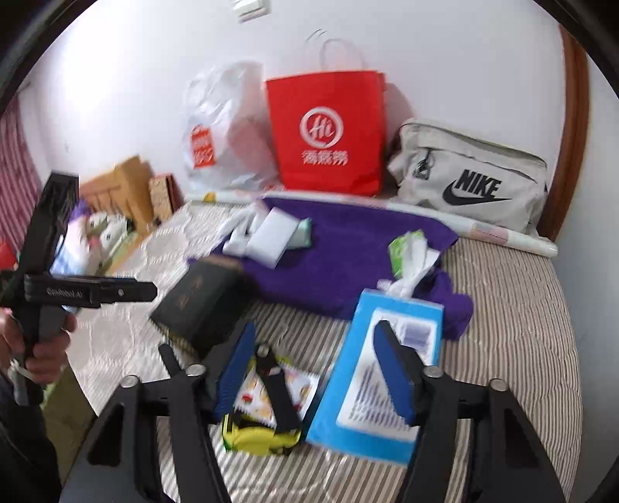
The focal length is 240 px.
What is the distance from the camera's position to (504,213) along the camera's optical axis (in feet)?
1.100

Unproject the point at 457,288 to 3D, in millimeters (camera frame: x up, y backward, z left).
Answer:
(-37, -303, -208)

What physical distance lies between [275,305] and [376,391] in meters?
0.185

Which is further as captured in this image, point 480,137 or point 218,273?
point 480,137

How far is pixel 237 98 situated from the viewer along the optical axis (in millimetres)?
397

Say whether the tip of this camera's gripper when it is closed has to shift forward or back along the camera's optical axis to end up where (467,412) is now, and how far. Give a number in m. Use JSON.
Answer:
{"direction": "back", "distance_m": 0.073}

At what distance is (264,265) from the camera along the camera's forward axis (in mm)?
359

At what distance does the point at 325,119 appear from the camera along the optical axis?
400mm

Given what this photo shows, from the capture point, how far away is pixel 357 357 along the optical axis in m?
0.188

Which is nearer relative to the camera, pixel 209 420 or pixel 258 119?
pixel 209 420

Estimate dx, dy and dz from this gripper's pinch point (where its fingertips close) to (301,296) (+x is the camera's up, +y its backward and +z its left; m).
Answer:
(-0.003, -0.151, 0.017)

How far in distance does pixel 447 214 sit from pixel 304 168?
0.310 m

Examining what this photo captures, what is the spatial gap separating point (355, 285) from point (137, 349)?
33.2 centimetres

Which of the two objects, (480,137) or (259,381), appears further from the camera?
(480,137)

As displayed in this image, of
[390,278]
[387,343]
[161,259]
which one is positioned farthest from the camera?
[161,259]

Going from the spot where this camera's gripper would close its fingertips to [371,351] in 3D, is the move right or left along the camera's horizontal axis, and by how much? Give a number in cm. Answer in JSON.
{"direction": "right", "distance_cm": 4.8}

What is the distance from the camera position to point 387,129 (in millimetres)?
464

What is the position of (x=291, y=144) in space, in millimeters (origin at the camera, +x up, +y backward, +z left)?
(252, -464, 48)

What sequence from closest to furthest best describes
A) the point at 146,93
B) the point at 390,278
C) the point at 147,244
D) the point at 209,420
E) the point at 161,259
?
the point at 209,420, the point at 390,278, the point at 161,259, the point at 147,244, the point at 146,93

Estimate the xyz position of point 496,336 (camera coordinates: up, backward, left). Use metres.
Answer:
(-0.095, -0.233, -0.237)

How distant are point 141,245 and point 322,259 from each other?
1.444 feet

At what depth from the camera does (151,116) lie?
24.13 inches

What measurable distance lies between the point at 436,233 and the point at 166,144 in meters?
0.916

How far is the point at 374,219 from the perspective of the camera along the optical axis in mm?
399

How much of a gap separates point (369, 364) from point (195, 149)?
1.857 ft

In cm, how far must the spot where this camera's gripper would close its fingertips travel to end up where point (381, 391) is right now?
8.8

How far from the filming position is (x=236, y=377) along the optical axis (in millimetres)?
84
